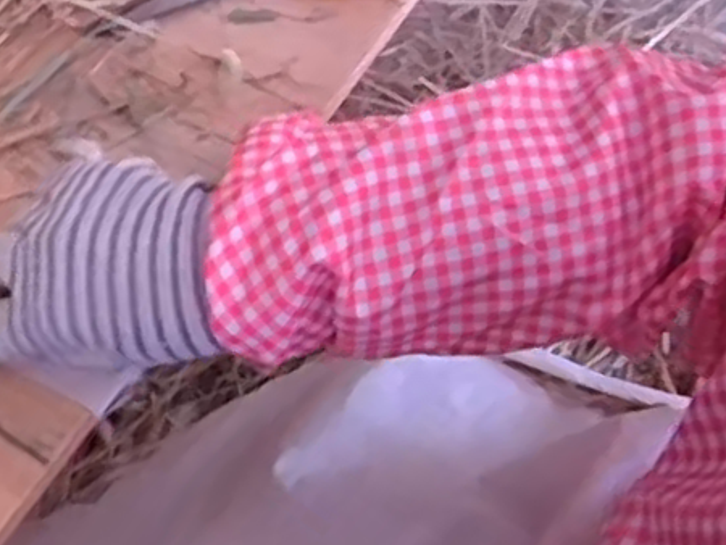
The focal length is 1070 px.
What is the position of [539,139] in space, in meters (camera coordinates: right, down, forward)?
(0.067, -0.050, 0.400)

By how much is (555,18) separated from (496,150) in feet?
2.889

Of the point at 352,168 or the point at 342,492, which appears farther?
the point at 342,492

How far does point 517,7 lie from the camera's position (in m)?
1.257

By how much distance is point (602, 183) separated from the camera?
1.295ft

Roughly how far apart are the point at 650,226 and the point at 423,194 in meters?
0.084

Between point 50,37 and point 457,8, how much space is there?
0.795 metres

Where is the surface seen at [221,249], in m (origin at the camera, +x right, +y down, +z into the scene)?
(-0.051, -0.008, 0.384)

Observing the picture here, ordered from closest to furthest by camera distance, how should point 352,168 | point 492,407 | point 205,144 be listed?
point 352,168
point 205,144
point 492,407

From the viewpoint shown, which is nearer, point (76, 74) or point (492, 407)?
point (76, 74)

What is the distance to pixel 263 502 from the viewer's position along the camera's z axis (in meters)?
0.537

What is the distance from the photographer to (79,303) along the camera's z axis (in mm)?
383

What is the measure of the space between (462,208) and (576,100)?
0.069 meters

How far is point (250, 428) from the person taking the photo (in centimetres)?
60.3

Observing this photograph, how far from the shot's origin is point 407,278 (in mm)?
386

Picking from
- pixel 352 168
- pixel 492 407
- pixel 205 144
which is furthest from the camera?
pixel 492 407

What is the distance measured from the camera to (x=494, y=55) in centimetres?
110.8

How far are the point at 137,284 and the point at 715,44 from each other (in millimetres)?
1005

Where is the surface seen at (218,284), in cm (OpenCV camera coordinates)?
(-5.2, 0.4, 38.5)

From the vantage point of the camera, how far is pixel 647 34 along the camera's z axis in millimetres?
1222

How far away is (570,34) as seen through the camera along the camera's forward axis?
1.214 metres
